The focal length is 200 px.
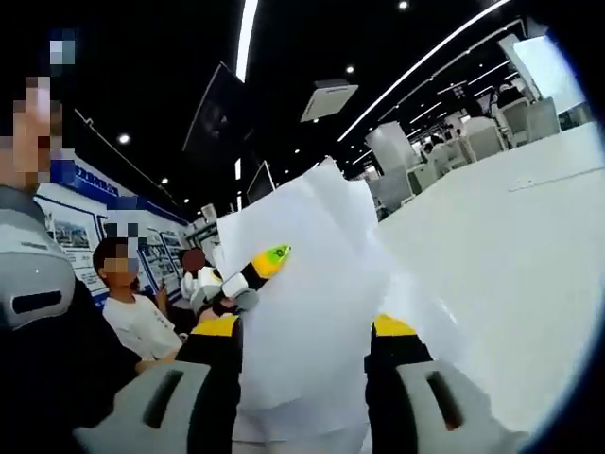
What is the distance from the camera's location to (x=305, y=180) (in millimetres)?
260

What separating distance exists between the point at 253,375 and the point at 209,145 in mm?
945

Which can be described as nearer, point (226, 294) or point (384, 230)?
point (226, 294)

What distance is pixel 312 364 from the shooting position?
0.16 metres

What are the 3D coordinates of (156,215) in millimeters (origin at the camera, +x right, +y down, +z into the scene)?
(-2781, -281, 3029)

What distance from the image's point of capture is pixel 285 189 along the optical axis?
27.0 cm

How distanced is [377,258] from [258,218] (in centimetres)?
16.7

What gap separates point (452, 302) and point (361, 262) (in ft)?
0.35

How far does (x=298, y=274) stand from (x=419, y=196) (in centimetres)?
70.5

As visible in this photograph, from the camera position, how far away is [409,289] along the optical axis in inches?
8.33

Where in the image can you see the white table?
(500,275)

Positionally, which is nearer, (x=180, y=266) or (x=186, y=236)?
(x=180, y=266)

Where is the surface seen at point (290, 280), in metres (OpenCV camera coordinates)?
(-0.014, 0.058, 0.222)

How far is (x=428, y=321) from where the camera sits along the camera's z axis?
0.14 metres

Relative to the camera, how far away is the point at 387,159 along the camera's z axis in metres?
5.70

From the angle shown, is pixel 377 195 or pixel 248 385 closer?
pixel 248 385

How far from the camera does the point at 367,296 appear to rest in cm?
18.5

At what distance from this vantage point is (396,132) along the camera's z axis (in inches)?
218.08
